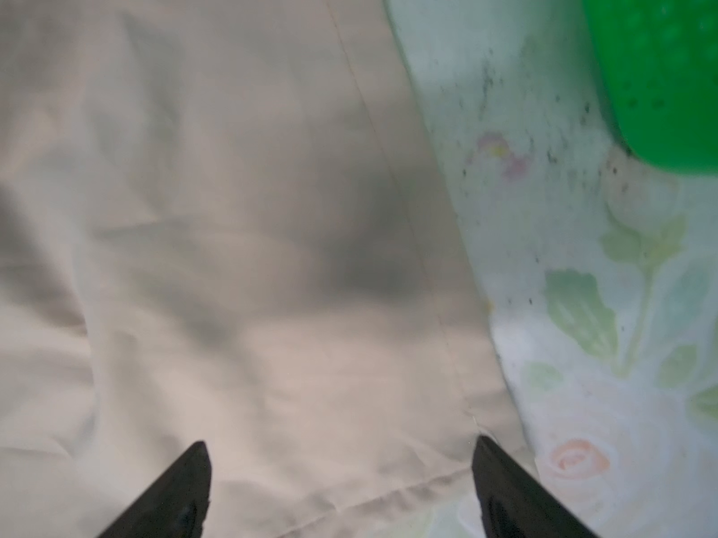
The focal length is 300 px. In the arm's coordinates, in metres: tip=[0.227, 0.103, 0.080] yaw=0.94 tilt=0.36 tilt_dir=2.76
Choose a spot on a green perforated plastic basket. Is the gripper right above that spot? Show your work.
Green perforated plastic basket: at (678, 51)
Going straight down, the gripper lands at: (343, 361)
Gap right in the picture ≈ 0.129 m
Gap up in the picture ≈ 0.127 m
Picture right, in the arm's axes = (cos(yaw), sin(yaw)) = (cos(0.94), sin(0.94)) = (0.590, 0.808)
Picture up, in the arm's axes = (-sin(yaw), cos(yaw)) = (-0.808, 0.590)
Move = gap right × picture right + gap up × picture up = 0.129 × (0.590, 0.808) + 0.127 × (-0.808, 0.590) = (-0.027, 0.179) m
Goal = tip + move = (0.227, 0.103) + (-0.027, 0.179) = (0.200, 0.282) m
Distance to move = √((-0.027)² + 0.179²) = 0.181 m
Lined up (within 0.02 m)? 0.181 ≥ 0.02, so no
